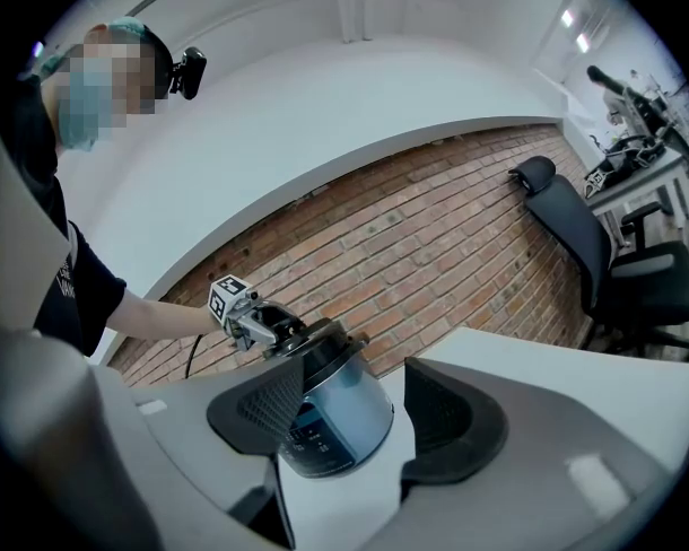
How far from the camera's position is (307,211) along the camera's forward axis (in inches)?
24.26

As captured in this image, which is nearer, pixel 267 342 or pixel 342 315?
pixel 267 342

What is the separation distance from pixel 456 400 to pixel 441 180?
0.786 metres

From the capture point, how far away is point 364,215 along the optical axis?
0.597 metres

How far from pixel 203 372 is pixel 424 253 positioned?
100.0cm

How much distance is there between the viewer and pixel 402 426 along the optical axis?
0.256 metres

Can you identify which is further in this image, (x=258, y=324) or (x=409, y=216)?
(x=409, y=216)

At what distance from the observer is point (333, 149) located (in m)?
0.490

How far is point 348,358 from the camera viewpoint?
0.859 ft

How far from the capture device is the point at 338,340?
0.278 m

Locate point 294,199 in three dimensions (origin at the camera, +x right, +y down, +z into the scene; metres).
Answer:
(-0.182, -0.275, 0.575)

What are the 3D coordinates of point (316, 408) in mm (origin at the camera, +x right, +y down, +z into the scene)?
(-39, 180, 196)

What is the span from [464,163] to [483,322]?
706 mm

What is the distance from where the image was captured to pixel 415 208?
587 millimetres

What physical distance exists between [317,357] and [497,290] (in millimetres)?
679

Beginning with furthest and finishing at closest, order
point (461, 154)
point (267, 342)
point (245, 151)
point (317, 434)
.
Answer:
point (461, 154), point (245, 151), point (267, 342), point (317, 434)

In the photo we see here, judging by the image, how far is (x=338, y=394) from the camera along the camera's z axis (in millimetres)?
224

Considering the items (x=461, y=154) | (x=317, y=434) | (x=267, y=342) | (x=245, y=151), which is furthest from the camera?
(x=461, y=154)

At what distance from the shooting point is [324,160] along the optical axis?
48.6 cm

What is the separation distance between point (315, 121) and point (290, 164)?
0.237m

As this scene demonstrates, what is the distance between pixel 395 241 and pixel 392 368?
0.433 meters

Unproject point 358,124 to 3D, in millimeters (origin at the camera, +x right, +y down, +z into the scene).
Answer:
(47, -552, 504)

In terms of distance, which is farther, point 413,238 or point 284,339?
point 413,238
